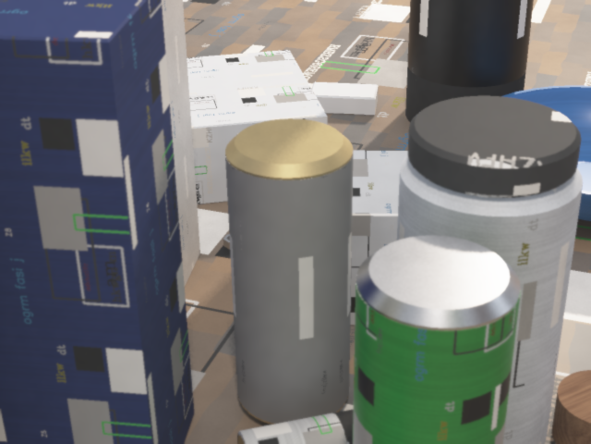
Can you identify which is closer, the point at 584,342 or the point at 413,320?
the point at 413,320

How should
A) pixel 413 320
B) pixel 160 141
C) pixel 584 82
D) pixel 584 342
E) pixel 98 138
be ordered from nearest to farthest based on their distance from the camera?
pixel 413 320
pixel 98 138
pixel 160 141
pixel 584 342
pixel 584 82

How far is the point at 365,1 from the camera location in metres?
1.029

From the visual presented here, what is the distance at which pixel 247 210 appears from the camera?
40.6 cm

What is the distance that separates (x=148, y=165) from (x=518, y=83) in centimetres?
43.0

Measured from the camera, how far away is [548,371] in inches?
16.18

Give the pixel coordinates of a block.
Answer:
(346, 98)

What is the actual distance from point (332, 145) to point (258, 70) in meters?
0.310

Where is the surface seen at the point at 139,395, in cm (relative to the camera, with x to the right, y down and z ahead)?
(-5.9, 6.6, 38.2)

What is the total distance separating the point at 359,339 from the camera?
32.8 centimetres

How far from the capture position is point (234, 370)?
496 millimetres

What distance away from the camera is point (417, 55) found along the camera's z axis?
0.726m

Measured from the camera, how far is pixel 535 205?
363 mm

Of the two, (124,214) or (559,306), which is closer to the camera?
(124,214)

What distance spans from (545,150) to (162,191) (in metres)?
0.145

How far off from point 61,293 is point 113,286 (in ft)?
0.067

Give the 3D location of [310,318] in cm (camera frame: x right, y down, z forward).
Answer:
(0.6, 4.1, 42.6)

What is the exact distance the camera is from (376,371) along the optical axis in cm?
32.3
